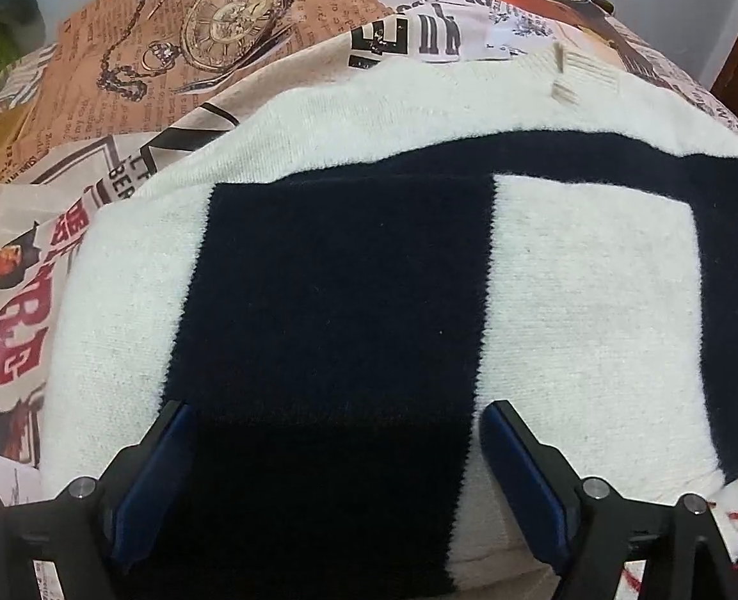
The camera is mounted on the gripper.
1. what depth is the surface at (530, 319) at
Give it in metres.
0.117 m
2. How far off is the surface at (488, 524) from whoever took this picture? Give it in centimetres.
9.1 cm
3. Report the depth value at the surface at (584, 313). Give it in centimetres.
11.7 cm
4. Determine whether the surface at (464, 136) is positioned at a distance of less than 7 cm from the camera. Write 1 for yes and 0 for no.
0
